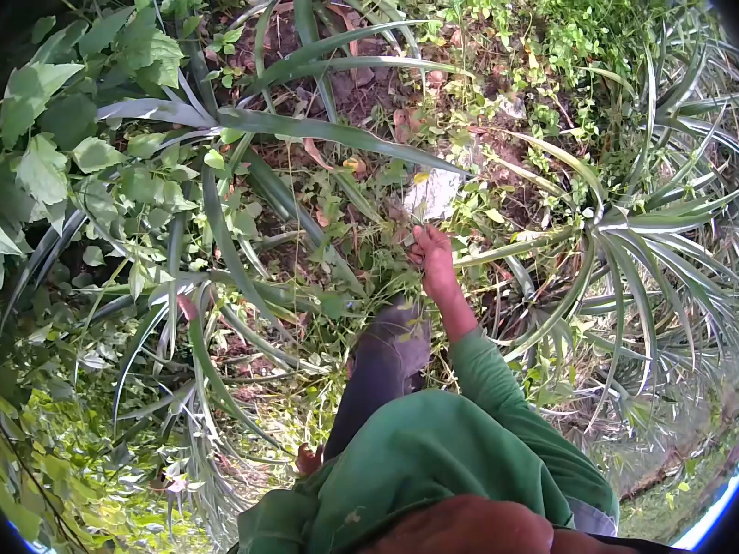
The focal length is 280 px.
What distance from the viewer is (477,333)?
42.6 centimetres

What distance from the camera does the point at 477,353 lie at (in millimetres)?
417

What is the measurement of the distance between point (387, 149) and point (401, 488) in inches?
13.30

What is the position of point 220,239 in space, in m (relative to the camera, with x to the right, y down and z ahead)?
(-0.268, -0.065, 0.458)

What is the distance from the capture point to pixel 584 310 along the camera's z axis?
0.797 meters

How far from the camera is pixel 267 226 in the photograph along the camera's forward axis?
765 millimetres

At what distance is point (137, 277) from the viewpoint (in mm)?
397

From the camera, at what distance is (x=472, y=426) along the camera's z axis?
0.227 m

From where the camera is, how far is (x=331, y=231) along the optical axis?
24.94 inches

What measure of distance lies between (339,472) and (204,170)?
605 mm

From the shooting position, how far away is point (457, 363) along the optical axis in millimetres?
444

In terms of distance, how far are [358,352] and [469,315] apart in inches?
10.16

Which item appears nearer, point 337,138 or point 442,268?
point 337,138

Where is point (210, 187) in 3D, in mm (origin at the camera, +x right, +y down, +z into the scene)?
(-316, -175, 478)

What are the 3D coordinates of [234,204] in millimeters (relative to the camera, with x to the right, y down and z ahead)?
(-277, -147, 522)

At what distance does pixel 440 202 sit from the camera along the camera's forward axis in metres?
0.683

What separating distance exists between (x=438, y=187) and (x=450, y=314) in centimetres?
35.0

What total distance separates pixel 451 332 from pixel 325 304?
0.238m

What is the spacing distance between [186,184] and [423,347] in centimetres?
74.6
